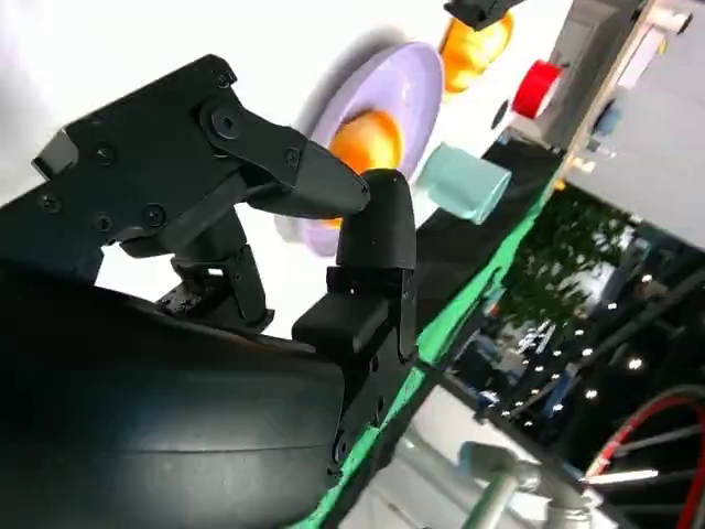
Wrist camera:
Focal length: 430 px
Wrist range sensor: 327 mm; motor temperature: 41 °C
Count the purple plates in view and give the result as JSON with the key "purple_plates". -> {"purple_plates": 1}
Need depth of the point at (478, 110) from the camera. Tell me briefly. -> The range from the camera to the point at (478, 110) is 631 millimetres.
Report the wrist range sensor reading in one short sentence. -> The wrist range sensor reads 327 mm.
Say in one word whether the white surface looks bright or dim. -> Bright
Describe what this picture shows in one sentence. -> A black robotic gripper is in front of a white surface holding a purple plate with an orange object on it, a teal cup and a red round object, with a cluttered room beyond.
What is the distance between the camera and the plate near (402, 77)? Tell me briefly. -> The distance from the camera to the plate near (402, 77) is 362 millimetres.
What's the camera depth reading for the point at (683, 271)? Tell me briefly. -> The point at (683, 271) sits 4881 millimetres from the camera.
